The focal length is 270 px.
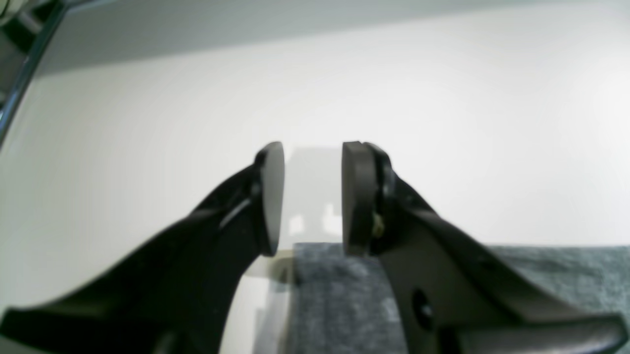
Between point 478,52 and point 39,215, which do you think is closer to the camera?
point 478,52

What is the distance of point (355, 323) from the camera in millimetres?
157

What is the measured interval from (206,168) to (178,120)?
0.061 metres

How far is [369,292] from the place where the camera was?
0.528 ft

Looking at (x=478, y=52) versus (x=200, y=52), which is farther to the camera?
(x=200, y=52)

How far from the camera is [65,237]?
0.772 feet

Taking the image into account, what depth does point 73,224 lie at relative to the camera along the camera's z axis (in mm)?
237

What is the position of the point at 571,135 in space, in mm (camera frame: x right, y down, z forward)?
(147, -26, 155)

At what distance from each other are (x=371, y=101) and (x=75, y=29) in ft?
1.333

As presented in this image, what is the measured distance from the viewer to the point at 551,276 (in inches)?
5.46

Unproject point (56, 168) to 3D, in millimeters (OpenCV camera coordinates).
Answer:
(-265, -11, 265)

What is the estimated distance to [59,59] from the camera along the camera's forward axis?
324 mm

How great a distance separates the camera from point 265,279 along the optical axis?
17.9cm

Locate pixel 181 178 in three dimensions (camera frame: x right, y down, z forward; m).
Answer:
(-0.114, -0.001, 0.221)

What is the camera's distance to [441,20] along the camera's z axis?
19.9 cm

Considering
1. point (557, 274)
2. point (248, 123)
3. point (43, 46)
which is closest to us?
point (557, 274)

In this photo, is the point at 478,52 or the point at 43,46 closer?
the point at 478,52

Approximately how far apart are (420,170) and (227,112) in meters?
0.162

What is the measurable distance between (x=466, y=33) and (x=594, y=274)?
0.167 m

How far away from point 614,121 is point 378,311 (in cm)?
17.6

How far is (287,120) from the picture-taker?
21.0cm

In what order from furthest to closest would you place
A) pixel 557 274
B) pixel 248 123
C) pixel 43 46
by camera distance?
1. pixel 43 46
2. pixel 248 123
3. pixel 557 274

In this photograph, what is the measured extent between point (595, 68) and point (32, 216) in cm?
47.1
